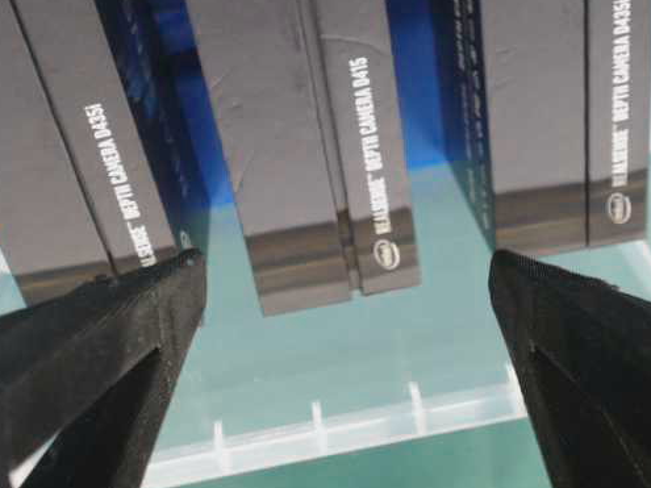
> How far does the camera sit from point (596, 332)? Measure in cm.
11.1
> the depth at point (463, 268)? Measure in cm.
33.9
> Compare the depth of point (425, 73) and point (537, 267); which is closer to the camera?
point (537, 267)
